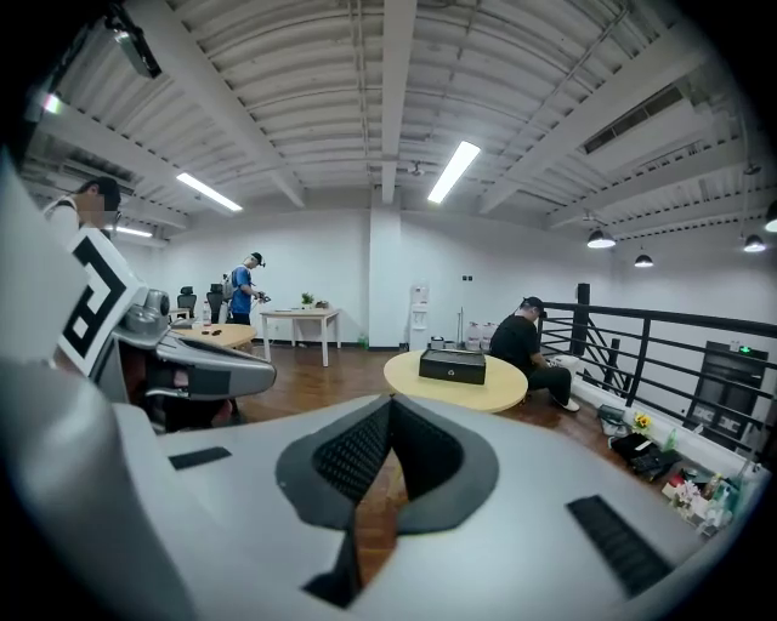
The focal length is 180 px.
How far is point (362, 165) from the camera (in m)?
2.328
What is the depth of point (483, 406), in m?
0.451
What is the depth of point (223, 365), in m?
0.108
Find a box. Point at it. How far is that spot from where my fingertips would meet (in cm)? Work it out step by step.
Where the fingertips would meet: at (378, 393), depth ≈ 10.7 cm
Box: at (454, 365), depth ≈ 62.3 cm
Forward = object depth - fingertip depth = 62.3 - 10.7 = 51.6 cm
Right of the fingertips ≈ 24.1 cm
Down from the fingertips ≈ 15.6 cm
Straight-line distance = sqrt(forward^2 + right^2 + down^2) = sqrt(51.6^2 + 24.1^2 + 15.6^2) = 59.0 cm
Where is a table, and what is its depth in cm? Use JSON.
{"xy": [407, 379], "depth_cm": 65.1}
